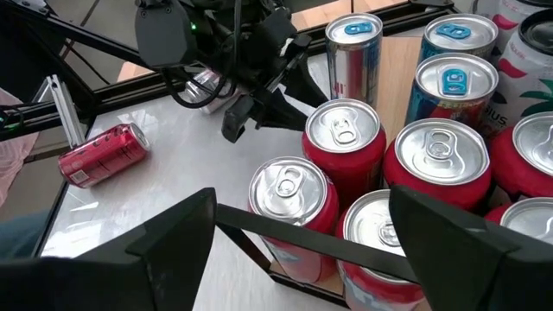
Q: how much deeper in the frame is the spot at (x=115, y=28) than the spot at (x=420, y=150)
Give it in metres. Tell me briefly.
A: Roughly 2.741 m.
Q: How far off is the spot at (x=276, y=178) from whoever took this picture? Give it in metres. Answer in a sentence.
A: Its depth is about 0.192 m.
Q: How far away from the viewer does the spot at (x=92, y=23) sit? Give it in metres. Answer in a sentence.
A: It's roughly 3.173 m from the lens.
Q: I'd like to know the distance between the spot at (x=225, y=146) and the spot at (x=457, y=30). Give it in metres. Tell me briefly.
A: Roughly 0.333 m in a straight line.
